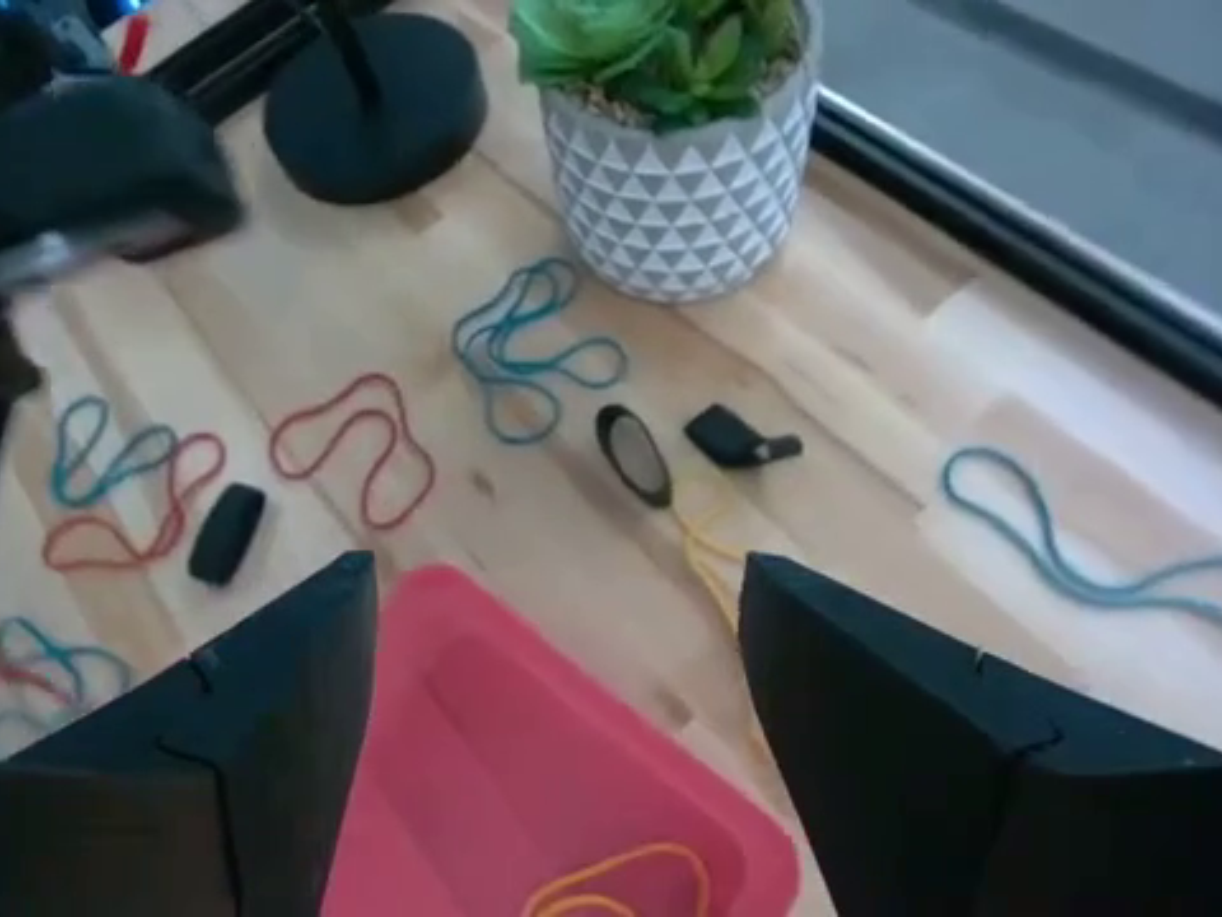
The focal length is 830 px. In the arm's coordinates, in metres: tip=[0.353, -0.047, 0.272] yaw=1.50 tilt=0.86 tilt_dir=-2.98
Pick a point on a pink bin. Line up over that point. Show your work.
Pink bin: at (525, 780)
Going straight down, the gripper lands at: (693, 792)
Gap right in the image ≈ -0.073 m
Gap up in the image ≈ 0.007 m
Image right, in the arm's axes = (cos(yaw), sin(yaw)) = (cos(1.50), sin(1.50)) = (0.071, 0.997)
Image up, in the arm's axes = (-sin(yaw), cos(yaw)) = (-0.997, 0.071)
Move = gap right × image right + gap up × image up = -0.073 × (0.071, 0.997) + 0.007 × (-0.997, 0.071) = (-0.012, -0.072) m
Target = tip + move = (0.353, -0.047) + (-0.012, -0.072) = (0.341, -0.119) m
Distance to move = √((-0.012)² + (-0.072)²) = 0.073 m
Lined up before the move (within 0.02 m)? 0.073 ≥ 0.02, so no
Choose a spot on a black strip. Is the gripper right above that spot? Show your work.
Black strip: at (1113, 304)
Going straight down, the gripper lands at: (693, 792)
Gap right in the image ≈ 0.219 m
Gap up in the image ≈ 0.209 m
Image right, in the arm's axes = (cos(yaw), sin(yaw)) = (cos(1.50), sin(1.50)) = (0.071, 0.997)
Image up, in the arm's axes = (-sin(yaw), cos(yaw)) = (-0.997, 0.071)
Move = gap right × image right + gap up × image up = 0.219 × (0.071, 0.997) + 0.209 × (-0.997, 0.071) = (-0.193, 0.233) m
Target = tip + move = (0.353, -0.047) + (-0.193, 0.233) = (0.160, 0.186) m
Distance to move = √((-0.193)² + 0.233²) = 0.303 m
Lined up (within 0.02 m)? 0.303 ≥ 0.02, so no
